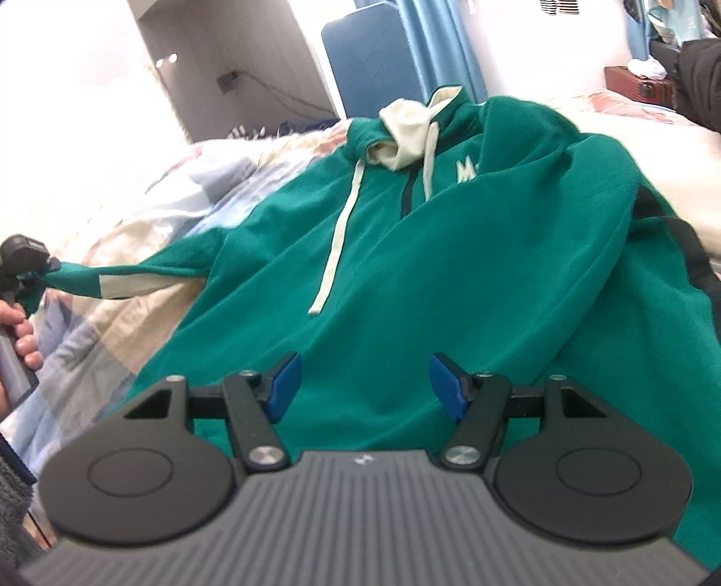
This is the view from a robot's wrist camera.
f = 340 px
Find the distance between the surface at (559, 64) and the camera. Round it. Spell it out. one hundred fifty-three centimetres
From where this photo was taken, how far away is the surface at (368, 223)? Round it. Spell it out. forty-one centimetres
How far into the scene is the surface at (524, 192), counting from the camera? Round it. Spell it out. twenty-five centimetres
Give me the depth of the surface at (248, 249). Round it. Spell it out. forty-one centimetres
